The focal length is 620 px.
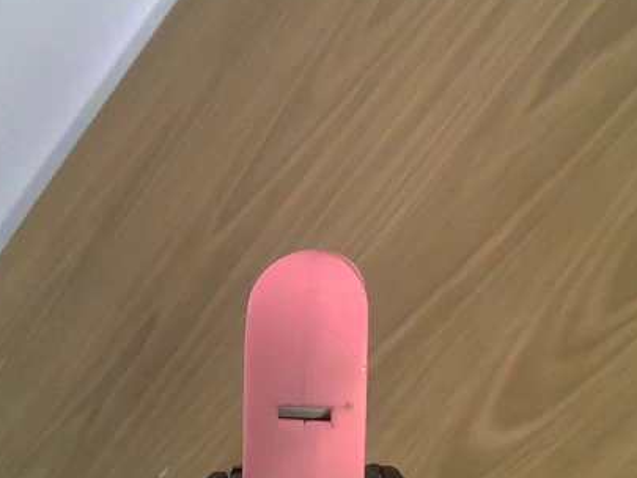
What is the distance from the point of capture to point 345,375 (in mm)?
81

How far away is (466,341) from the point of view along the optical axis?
0.244 metres

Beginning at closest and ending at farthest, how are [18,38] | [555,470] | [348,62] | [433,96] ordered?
[555,470] < [433,96] < [348,62] < [18,38]

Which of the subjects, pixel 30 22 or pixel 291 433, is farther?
pixel 30 22

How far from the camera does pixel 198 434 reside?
287 millimetres

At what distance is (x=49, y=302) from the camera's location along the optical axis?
35.5 cm

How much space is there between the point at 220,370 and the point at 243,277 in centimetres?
4.6

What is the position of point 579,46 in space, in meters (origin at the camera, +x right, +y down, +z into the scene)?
(0.105, -0.077, 0.258)

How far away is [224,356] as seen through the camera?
0.292 meters

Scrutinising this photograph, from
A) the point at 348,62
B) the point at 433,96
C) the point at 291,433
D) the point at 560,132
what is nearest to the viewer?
the point at 291,433

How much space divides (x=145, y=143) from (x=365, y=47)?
13.6 centimetres

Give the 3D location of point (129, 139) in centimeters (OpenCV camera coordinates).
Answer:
(-10.9, -5.8, 36.0)

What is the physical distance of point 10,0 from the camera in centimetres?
33.0

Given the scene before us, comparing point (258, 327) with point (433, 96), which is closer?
point (258, 327)

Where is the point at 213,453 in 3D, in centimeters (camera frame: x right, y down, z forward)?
(-4.9, 10.0, 28.1)

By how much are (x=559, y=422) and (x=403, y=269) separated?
0.281 feet

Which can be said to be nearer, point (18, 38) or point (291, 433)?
point (291, 433)

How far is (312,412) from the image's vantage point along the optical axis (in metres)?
0.081

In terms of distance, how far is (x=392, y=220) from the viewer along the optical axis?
10.74 inches

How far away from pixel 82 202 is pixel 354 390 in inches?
12.65

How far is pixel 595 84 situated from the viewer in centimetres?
25.0

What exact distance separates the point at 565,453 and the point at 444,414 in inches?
1.80
